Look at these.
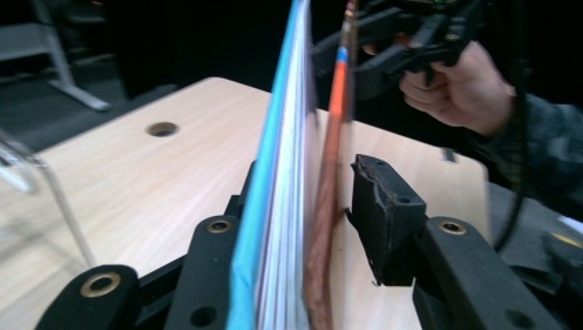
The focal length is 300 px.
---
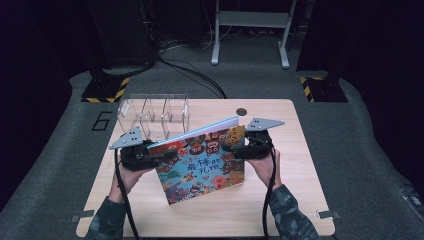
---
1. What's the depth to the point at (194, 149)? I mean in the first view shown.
about 47.0 centimeters
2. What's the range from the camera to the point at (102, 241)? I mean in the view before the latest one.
about 32.0 centimeters
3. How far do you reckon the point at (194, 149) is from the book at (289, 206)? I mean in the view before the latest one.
about 43.1 centimeters
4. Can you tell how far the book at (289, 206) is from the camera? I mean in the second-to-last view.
about 6.8 centimeters
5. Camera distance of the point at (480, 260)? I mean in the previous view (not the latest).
about 6.0 centimeters
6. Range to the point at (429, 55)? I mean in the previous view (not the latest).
about 20.5 centimeters
